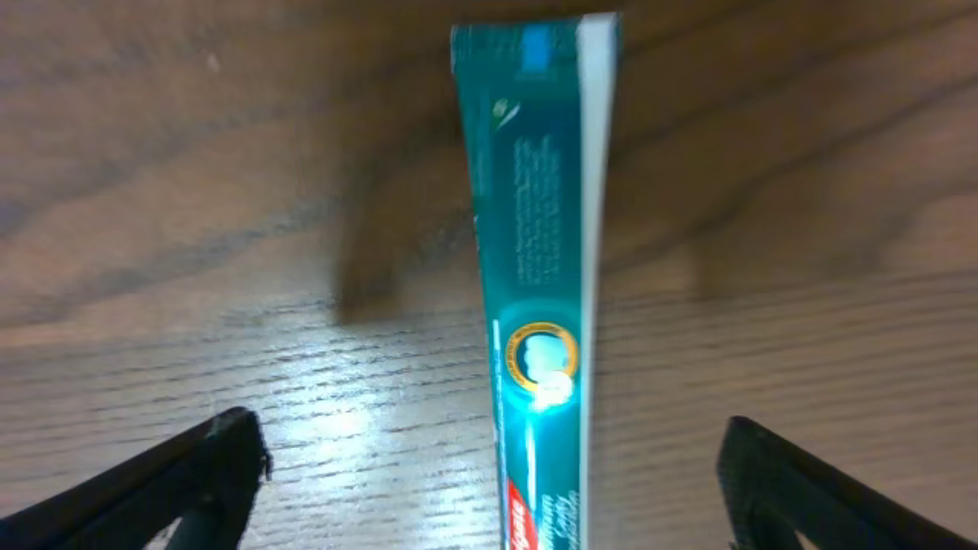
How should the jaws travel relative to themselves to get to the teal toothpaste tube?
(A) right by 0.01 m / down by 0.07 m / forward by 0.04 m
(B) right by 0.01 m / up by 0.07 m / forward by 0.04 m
B
